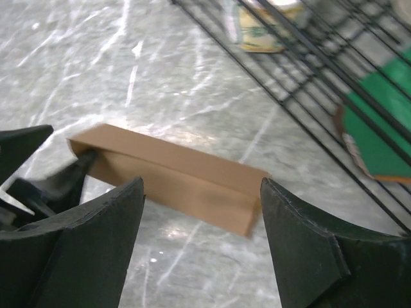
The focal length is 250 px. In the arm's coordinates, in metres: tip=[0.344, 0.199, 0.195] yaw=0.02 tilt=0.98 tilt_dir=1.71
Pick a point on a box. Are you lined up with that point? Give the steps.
Box: at (174, 169)
Going straight down, the gripper lands at: (220, 181)
Offset right in the image ≈ -0.043 m
Offset up in the image ≈ 0.011 m
Image right, in the arm's axes = (cos(yaw), sin(yaw)) = (cos(0.02), sin(0.02)) = (1.000, 0.020)
Image up, in the arm's axes = (-sin(yaw), cos(yaw)) = (-0.020, 1.000)
Move = offset right × image right + offset up × image up = -0.043 × (1.000, 0.020) + 0.011 × (-0.020, 1.000) = (-0.043, 0.010) m
New position = tip + move = (0.344, 0.199) + (-0.043, 0.010) = (0.301, 0.209) m
Distance to move = √((-0.043)² + 0.010²) = 0.044 m
Lined up (within 0.02 m)? 0.044 ≥ 0.02, so no
